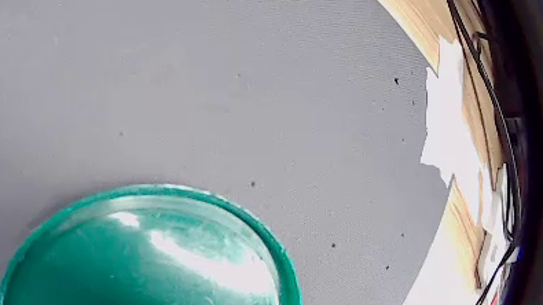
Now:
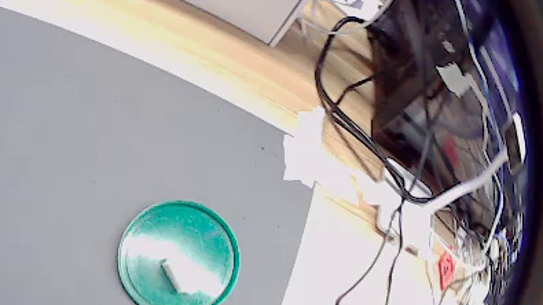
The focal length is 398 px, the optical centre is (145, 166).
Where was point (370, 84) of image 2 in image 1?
[487, 42]
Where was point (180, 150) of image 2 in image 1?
[213, 36]
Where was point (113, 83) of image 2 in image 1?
out of view
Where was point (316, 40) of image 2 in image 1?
out of view
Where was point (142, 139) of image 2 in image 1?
out of view
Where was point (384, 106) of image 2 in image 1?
[506, 86]
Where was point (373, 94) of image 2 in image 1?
[490, 56]
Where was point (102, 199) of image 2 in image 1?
out of view
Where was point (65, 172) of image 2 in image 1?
out of view
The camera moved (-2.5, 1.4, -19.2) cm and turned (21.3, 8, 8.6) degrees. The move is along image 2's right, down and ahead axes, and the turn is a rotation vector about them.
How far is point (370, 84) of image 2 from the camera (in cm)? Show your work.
Match in image 1: (487, 42)
Lens distortion: too large to triangulate
Estimated depth ≈ 38.5 cm
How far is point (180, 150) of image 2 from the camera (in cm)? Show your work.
Match in image 1: (213, 36)
Lens distortion: too large to triangulate
Estimated depth ≈ 30.2 cm
